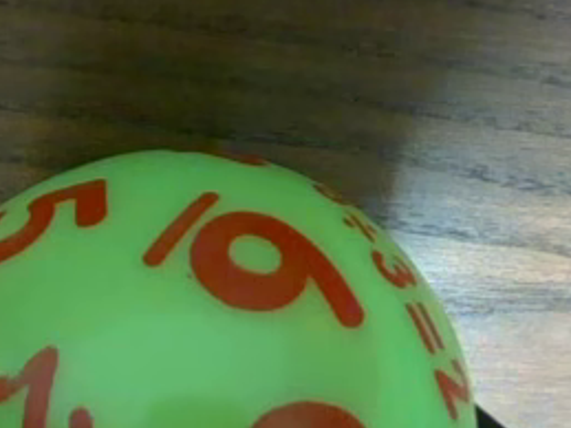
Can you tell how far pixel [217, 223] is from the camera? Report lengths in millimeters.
65 millimeters.
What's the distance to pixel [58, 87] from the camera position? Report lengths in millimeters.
86 millimeters.
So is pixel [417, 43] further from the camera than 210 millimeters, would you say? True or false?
False.
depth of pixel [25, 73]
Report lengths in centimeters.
8.4 centimeters.
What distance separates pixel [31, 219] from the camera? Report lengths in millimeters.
67 millimeters.
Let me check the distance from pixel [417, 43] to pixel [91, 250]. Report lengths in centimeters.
4.8 centimeters.
